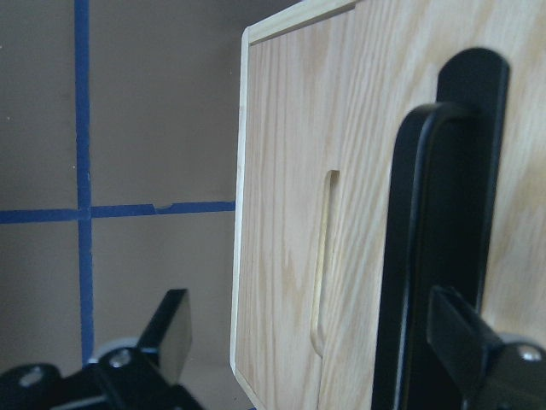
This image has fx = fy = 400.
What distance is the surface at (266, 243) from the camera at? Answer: 316 mm
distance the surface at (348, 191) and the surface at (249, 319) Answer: 184 mm
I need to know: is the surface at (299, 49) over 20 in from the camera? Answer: No
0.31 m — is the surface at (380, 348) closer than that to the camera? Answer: Yes
